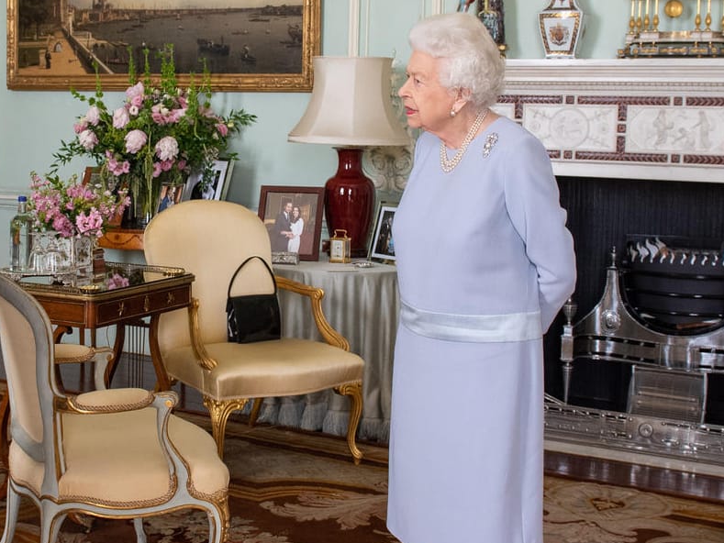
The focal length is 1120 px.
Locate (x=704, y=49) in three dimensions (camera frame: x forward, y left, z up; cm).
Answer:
(491, -144, 94)

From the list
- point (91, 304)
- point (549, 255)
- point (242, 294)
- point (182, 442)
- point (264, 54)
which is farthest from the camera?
point (264, 54)

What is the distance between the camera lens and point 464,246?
2.57m

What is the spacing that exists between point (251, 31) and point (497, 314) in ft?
12.3

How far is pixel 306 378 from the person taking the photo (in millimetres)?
4228

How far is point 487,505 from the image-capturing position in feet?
8.60

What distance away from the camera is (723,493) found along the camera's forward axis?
14.7 feet

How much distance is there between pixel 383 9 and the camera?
18.6 feet

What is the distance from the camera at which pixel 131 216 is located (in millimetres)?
5762

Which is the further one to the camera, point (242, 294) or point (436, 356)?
point (242, 294)

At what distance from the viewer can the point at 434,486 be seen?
8.80 feet

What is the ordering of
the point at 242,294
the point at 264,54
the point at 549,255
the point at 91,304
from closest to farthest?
1. the point at 549,255
2. the point at 91,304
3. the point at 242,294
4. the point at 264,54

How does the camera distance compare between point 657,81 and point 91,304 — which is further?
point 657,81

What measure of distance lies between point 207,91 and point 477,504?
3.88m

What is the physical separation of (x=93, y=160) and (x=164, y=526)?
3223 mm

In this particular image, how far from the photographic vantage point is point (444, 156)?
8.86 feet

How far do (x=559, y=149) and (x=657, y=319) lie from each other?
897 mm

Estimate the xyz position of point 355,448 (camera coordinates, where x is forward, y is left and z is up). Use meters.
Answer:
(4.59, 0.03, -0.71)

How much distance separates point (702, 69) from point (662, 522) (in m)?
1.89

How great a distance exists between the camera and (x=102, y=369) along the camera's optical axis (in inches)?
164

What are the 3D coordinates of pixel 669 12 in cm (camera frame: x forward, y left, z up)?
(513, -136, 116)

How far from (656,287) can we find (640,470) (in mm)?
936

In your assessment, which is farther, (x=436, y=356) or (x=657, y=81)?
(x=657, y=81)
